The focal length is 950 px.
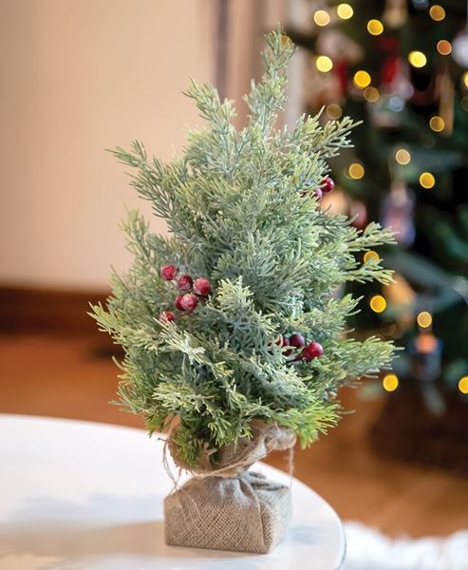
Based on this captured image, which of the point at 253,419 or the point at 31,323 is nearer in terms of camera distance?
the point at 253,419

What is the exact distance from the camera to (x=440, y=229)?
7.54ft

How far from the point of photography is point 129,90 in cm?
381

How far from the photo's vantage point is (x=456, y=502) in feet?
7.50

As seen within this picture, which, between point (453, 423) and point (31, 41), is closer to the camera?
point (453, 423)

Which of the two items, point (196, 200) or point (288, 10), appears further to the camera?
point (288, 10)

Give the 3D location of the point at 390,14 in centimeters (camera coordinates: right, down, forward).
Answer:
(41, -71, 252)

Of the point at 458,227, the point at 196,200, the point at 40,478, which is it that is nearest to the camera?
the point at 196,200

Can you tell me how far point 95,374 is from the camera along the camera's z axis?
11.1ft

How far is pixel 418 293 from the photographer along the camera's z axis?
8.11 feet

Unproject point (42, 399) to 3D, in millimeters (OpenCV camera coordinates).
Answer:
(-611, 364, 3035)

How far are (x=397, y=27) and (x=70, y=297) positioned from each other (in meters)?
2.06

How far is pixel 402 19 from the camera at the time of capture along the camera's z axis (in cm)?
242

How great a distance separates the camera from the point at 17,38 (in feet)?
12.9

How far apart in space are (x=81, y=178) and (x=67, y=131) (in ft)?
0.65

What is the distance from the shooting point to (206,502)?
0.89 meters

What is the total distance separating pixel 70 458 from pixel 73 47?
2950 mm

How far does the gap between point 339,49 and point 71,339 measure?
164cm

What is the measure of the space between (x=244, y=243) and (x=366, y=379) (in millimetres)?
1783

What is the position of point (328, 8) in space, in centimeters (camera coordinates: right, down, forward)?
(26, -76, 262)

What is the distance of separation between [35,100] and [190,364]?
10.9ft

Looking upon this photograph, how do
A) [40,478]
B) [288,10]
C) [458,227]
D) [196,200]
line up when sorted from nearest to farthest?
1. [196,200]
2. [40,478]
3. [458,227]
4. [288,10]

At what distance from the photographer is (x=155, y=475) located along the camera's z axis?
1127 millimetres
